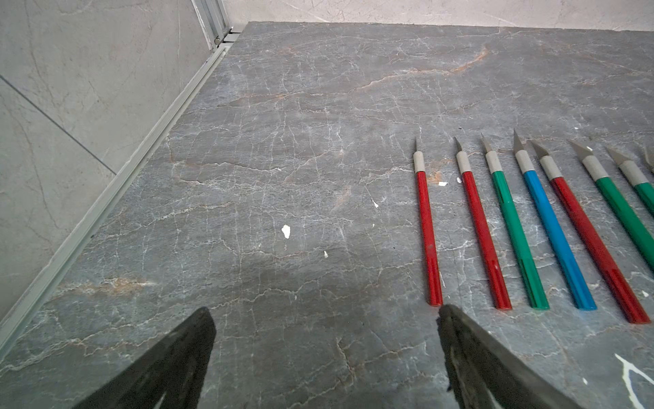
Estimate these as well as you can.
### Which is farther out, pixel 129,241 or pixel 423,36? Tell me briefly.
Looks like pixel 423,36.

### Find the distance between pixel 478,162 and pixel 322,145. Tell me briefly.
~135 millimeters

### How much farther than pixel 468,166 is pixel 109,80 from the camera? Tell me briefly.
Around 65 millimeters deeper.

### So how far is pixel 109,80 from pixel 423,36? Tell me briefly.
~385 millimeters

